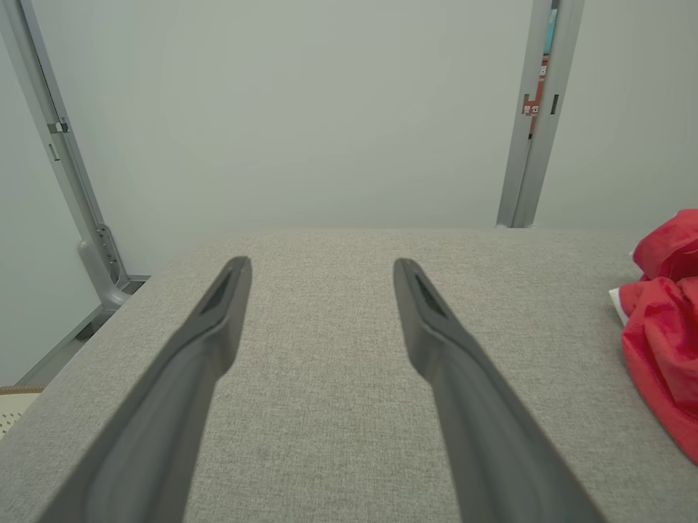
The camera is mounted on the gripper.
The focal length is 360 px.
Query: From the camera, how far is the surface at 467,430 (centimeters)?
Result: Its depth is about 6.9 cm.
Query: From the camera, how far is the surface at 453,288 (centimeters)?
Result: Its depth is about 35.7 cm.
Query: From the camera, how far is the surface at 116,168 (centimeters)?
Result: Its depth is about 76.7 cm.
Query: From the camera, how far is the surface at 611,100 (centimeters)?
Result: Its depth is about 67.0 cm.
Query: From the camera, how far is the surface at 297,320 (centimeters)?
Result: Its depth is about 32.1 cm.
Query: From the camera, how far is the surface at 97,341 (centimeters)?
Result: Its depth is about 32.0 cm.
